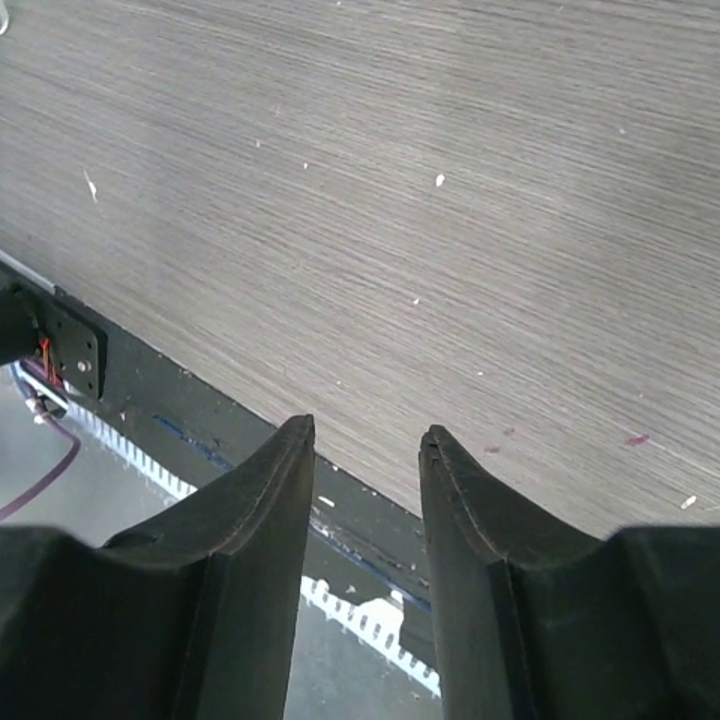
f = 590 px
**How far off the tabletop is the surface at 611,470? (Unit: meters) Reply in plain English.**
Measured up from the tabletop, the surface at 611,470 is at 0.000 meters.

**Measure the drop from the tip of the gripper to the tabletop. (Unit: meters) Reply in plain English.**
To bring its tips level with the tabletop, the hand must descend 0.150 meters.

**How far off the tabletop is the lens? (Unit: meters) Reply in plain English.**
The camera is 0.260 meters above the tabletop.

